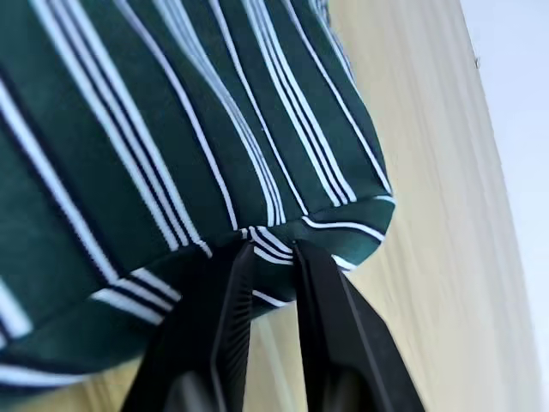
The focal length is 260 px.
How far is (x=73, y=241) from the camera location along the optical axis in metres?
0.069

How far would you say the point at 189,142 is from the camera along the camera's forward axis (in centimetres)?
8.9

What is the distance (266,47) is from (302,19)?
34 millimetres

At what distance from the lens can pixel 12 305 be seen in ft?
0.202

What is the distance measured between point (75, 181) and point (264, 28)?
4.27 inches

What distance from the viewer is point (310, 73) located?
0.137 metres

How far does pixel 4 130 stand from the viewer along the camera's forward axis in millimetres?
62

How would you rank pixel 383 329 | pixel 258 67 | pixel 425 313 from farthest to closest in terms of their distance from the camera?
1. pixel 425 313
2. pixel 258 67
3. pixel 383 329

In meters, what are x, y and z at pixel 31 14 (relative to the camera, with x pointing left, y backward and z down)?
(0.064, -0.065, -0.054)

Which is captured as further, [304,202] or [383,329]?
[304,202]

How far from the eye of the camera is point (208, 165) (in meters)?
0.092

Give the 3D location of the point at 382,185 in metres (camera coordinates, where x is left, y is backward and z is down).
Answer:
(-0.063, -0.153, -0.021)

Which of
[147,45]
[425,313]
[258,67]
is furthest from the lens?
[425,313]

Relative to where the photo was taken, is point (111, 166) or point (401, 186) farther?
point (401, 186)

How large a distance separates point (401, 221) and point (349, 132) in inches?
3.49

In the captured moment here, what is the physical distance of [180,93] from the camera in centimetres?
8.8

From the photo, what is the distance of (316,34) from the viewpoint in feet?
0.463

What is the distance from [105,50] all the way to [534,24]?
68.4cm

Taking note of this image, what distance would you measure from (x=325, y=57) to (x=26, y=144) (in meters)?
0.139

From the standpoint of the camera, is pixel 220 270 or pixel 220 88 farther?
pixel 220 88

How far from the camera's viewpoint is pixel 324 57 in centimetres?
14.3

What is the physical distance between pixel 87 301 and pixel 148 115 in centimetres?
5.7

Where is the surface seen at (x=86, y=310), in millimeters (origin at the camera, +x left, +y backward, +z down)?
(51, -70, 24)
